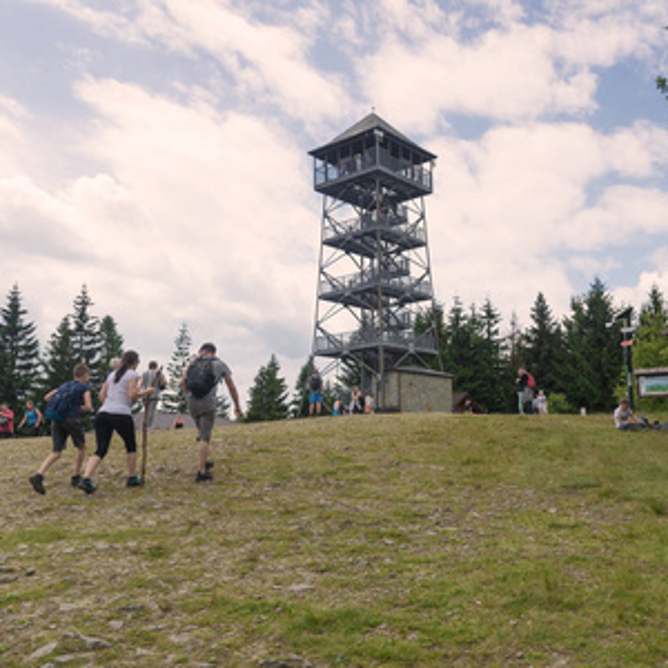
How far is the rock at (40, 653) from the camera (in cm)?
516.8
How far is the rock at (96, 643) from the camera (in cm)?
532.6
